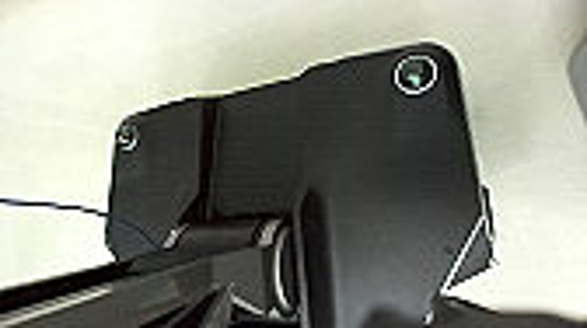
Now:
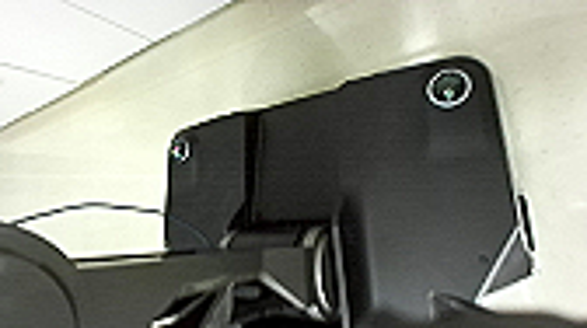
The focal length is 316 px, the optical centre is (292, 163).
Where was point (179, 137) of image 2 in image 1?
[127, 124]
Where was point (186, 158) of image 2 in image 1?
[134, 147]
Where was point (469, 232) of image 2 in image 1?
[435, 223]
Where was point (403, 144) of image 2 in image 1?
[369, 132]
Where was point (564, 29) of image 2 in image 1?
[519, 30]
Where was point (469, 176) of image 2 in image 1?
[435, 165]
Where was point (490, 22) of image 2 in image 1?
[452, 20]
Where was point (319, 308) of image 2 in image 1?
[277, 309]
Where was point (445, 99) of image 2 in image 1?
[411, 85]
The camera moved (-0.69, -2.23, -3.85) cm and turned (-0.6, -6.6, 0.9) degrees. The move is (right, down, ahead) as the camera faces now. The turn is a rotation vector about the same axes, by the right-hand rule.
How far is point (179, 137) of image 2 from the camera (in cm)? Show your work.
Match in image 1: (127, 124)
Lens distortion: small
Without the rotation = (127, 124) rotated by (0.6, 6.6, -0.9) degrees = (170, 125)
Shift in y = 125 - 137 = -12 px
Pixels from centre = 125 - 163 = -38 px
Depth = (focal length * move down - pixels from centre * move ahead) / shift = (316 * (-2.23) - (-38) * (-3.85)) / (-12) = (-704.68 - 146.3) / (-12) = -850.98 / (-12) = 70.9 cm
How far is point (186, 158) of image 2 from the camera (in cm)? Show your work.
Match in image 1: (134, 147)
Lens distortion: small
Without the rotation = (134, 147) rotated by (0.6, 6.6, -0.9) degrees = (177, 147)
Shift in y = 147 - 158 = -11 px
Pixels from centre = 147 - 163 = -16 px
Depth = (focal length * move down - pixels from centre * move ahead) / shift = (316 * (-2.23) - (-16) * (-3.85)) / (-11) = (-704.68 - 61.6) / (-11) = -766.28 / (-11) = 69.7 cm
